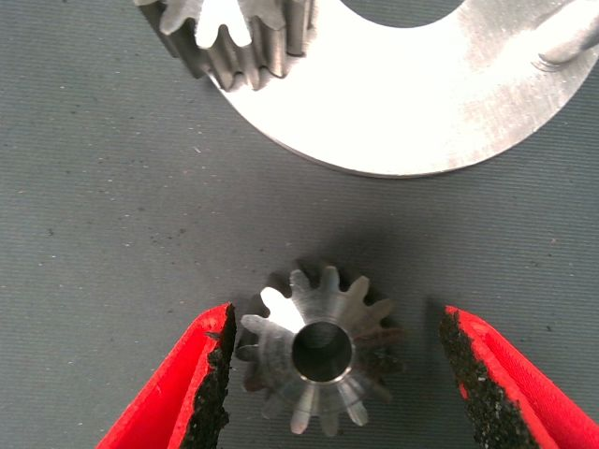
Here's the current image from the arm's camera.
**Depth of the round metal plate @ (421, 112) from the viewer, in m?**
0.109 m

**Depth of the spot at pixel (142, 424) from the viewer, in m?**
0.063 m

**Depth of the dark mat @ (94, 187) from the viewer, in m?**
0.112 m

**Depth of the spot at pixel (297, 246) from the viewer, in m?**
0.115 m

